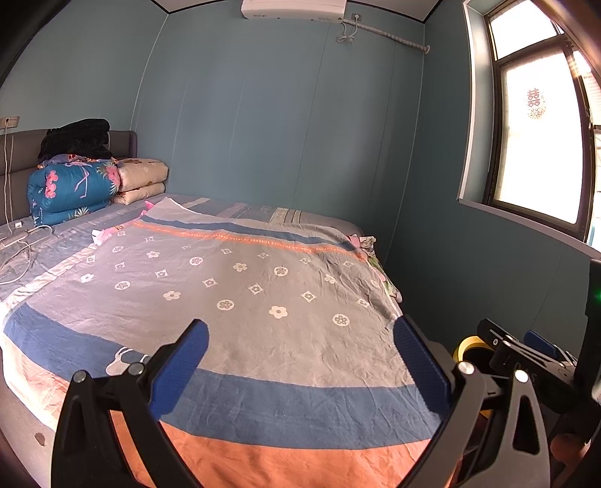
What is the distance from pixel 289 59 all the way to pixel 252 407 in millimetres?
2184

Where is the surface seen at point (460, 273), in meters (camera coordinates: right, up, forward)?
(0.720, -0.084, 0.864)

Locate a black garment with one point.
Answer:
(78, 139)

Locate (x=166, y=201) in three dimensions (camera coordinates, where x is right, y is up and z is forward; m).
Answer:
(-0.718, 0.288, 1.063)

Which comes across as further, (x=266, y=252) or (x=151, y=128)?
(x=151, y=128)

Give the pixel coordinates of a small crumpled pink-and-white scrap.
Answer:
[100, 236]

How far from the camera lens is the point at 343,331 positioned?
20.83 inches

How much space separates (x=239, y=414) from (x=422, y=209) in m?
1.516

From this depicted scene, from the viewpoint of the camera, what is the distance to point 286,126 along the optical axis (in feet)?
5.399

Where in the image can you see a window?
[541, 143]

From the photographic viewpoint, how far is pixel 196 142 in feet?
5.675

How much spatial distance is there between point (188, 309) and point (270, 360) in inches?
9.53

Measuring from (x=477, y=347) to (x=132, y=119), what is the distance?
10.064ft

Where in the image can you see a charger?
(18, 225)

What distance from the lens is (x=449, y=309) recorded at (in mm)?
887

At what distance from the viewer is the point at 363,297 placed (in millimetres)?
678

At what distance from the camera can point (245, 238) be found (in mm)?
927

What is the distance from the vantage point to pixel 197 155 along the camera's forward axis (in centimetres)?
177.2

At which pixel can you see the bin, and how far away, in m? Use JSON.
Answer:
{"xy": [468, 347], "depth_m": 0.405}

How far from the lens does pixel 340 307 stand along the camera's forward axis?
62.2cm

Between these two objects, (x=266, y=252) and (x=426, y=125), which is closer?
(x=266, y=252)

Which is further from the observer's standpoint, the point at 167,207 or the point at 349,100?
the point at 349,100
